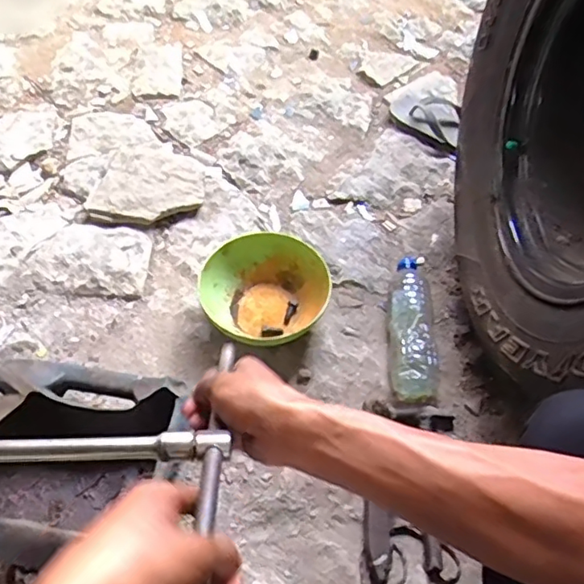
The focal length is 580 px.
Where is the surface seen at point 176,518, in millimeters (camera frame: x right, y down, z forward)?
(-65, 127, 325)

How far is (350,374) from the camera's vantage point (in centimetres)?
85.3

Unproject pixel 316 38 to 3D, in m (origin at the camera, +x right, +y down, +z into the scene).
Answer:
(0.056, -0.583, 1.337)

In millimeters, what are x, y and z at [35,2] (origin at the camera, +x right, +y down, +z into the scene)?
(-572, -646, 1300)

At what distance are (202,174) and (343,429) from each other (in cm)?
75.0

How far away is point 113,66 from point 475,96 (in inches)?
30.04

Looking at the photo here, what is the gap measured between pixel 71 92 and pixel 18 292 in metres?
0.494

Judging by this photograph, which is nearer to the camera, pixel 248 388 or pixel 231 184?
pixel 248 388

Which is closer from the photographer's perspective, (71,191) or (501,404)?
(501,404)

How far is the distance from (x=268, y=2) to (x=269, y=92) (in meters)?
0.304

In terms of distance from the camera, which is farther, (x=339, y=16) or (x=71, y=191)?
(x=339, y=16)

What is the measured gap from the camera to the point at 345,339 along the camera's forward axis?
2.944 feet

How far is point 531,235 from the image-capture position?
2.417 ft

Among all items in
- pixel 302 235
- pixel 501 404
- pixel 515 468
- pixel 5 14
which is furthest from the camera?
pixel 5 14

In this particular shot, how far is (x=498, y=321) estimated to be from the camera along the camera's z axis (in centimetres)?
72.8

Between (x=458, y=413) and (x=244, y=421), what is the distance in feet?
1.550

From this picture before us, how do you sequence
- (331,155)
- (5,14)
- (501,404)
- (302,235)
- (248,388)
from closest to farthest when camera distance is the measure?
(248,388) < (501,404) < (302,235) < (331,155) < (5,14)

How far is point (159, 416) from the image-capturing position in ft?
2.426

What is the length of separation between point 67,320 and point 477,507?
0.694m

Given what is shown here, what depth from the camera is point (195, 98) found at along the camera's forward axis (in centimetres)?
119.3

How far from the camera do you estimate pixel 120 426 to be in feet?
2.438

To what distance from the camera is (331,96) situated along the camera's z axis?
1195mm

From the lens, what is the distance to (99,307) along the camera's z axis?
2.933 ft
